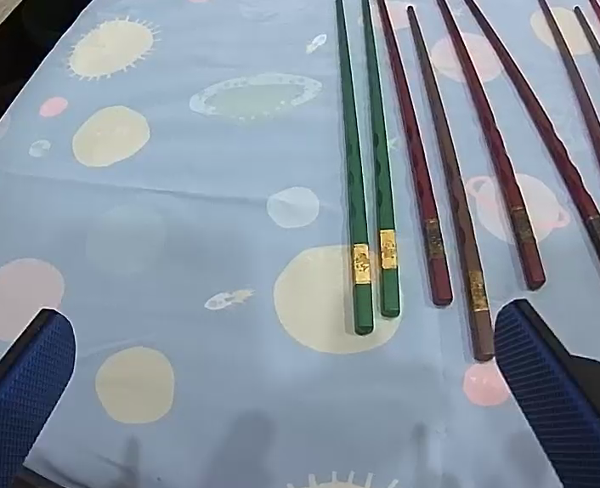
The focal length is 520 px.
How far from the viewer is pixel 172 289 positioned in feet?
0.749

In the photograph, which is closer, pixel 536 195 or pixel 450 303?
pixel 450 303

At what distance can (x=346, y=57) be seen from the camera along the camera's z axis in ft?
0.977

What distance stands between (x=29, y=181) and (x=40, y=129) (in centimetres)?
4.2

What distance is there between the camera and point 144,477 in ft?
0.607

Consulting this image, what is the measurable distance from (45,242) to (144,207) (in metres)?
0.056

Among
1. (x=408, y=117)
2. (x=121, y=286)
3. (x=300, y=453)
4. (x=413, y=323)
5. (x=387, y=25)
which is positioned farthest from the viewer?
(x=387, y=25)

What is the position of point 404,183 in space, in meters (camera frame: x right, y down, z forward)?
(0.050, -0.029, 0.248)

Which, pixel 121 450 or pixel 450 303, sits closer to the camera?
pixel 121 450

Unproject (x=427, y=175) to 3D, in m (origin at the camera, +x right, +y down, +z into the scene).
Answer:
(0.061, -0.032, 0.244)

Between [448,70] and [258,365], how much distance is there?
198mm

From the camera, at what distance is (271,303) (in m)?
0.221

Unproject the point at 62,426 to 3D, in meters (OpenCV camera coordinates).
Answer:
(-0.098, 0.081, 0.196)

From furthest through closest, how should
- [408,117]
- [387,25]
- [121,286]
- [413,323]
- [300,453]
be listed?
[387,25]
[408,117]
[121,286]
[413,323]
[300,453]

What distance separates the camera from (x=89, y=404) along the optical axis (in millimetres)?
201

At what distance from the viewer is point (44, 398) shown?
96 mm

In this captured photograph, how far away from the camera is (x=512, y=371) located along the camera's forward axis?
10.7cm

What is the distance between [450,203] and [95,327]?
172 mm

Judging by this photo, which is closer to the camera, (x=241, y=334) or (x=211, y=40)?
(x=241, y=334)

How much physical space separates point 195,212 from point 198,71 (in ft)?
0.348

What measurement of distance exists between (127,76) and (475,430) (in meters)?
0.282

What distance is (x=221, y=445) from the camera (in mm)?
190

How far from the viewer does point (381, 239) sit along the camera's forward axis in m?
0.228
